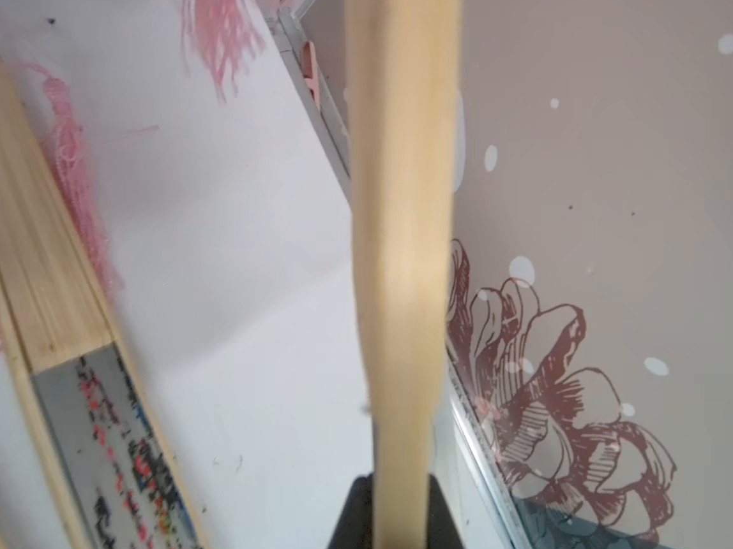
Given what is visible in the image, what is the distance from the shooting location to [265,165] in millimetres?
222

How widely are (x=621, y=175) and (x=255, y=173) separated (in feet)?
0.586

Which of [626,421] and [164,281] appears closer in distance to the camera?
[164,281]

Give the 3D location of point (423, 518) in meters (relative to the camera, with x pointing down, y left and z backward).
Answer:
(0.034, -0.009, -0.065)

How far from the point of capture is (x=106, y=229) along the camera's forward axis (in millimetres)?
174

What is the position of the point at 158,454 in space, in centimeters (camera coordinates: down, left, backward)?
(6.1, 7.6, -16.7)

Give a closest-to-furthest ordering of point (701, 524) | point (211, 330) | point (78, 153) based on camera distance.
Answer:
point (78, 153), point (211, 330), point (701, 524)

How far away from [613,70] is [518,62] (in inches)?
1.83

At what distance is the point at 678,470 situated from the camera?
0.240 m

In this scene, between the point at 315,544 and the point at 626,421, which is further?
the point at 626,421

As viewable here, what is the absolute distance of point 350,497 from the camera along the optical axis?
89 mm

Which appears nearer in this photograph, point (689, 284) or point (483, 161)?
point (689, 284)

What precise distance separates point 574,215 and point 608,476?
17.2 centimetres

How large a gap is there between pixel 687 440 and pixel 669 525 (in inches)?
2.75

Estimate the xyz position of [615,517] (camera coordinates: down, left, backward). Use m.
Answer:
(0.155, -0.172, -0.292)

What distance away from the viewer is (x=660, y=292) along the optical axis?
8.08 inches

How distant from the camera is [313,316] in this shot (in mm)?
225

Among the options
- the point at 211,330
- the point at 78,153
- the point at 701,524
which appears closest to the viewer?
the point at 78,153

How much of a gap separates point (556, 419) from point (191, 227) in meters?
0.254

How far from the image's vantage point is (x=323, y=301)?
0.756ft

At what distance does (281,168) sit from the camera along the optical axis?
22.7 cm

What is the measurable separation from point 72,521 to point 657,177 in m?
0.258

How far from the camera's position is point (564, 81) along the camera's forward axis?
198 millimetres
